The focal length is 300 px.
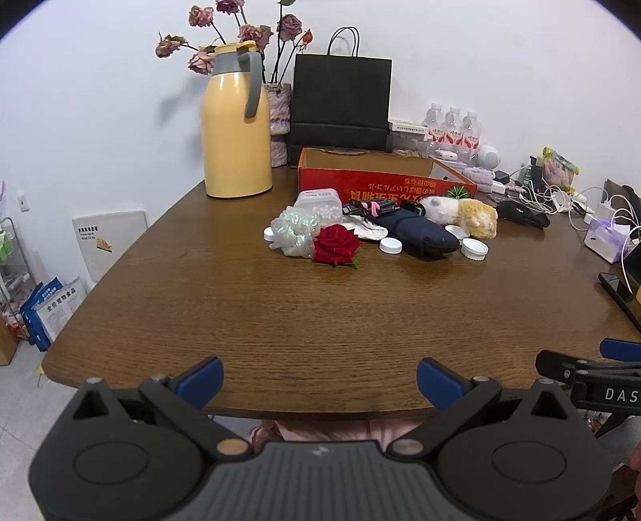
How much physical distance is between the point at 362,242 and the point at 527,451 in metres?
0.36

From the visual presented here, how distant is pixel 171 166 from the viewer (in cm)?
83.3

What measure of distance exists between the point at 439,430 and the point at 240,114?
53.7 centimetres

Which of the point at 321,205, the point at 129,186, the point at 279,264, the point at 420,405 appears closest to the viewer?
the point at 420,405

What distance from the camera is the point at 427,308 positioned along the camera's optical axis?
0.29 meters

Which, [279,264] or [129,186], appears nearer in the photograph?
[279,264]

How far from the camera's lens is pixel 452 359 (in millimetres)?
234

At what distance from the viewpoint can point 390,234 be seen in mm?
403

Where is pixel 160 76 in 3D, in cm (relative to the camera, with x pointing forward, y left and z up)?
(65.0, 50.5, 66.7)

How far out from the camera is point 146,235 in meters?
0.41

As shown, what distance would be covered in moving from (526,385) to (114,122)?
1221mm

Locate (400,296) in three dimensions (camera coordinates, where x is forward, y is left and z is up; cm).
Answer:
(30.5, -8.2, -0.7)

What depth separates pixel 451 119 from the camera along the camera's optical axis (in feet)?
2.41

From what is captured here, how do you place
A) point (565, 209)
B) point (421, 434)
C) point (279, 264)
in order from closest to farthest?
1. point (421, 434)
2. point (279, 264)
3. point (565, 209)

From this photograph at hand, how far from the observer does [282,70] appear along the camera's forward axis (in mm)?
653

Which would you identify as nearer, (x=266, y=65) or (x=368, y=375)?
(x=368, y=375)

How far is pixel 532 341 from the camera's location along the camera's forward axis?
0.820 ft

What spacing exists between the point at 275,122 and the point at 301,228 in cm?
49.9

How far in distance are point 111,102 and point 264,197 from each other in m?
0.78

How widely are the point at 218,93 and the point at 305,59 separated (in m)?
0.32

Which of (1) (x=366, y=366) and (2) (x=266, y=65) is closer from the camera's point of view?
(1) (x=366, y=366)

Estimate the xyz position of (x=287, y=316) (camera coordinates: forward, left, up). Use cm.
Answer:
(27.3, 3.2, -2.5)

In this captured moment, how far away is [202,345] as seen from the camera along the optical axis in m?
0.24
